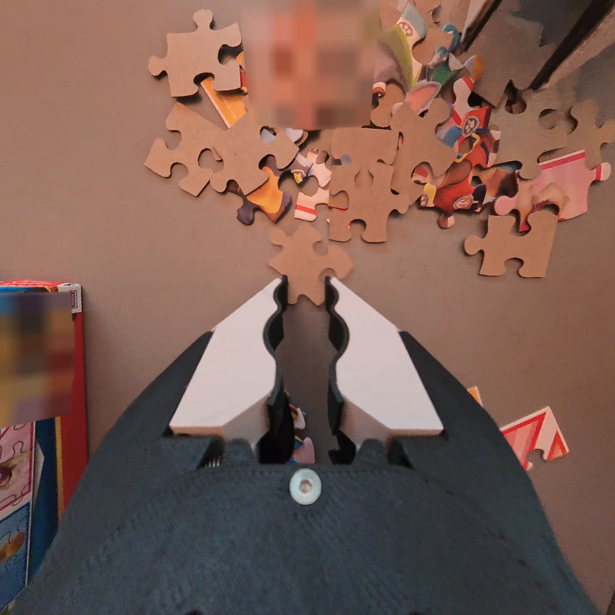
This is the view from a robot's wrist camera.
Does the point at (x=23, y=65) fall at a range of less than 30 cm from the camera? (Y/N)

Y

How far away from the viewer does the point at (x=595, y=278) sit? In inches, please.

6.0 in

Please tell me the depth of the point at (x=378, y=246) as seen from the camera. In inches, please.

6.0 in

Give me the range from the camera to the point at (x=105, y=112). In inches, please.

5.7 in

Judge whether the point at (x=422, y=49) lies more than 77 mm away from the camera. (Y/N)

Y

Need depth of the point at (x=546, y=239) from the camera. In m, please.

0.150 m

